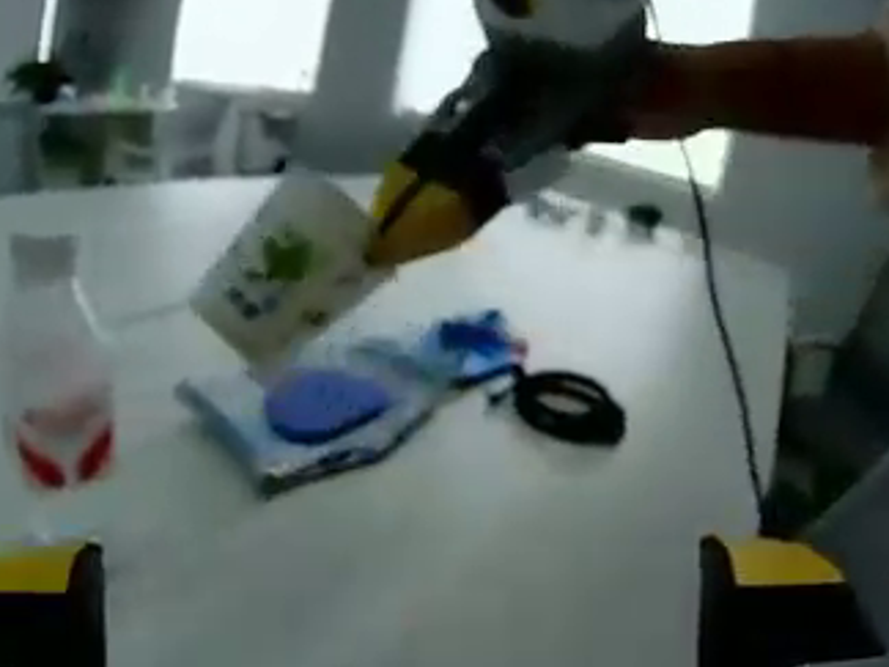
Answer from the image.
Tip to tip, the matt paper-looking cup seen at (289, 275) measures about 3 in.
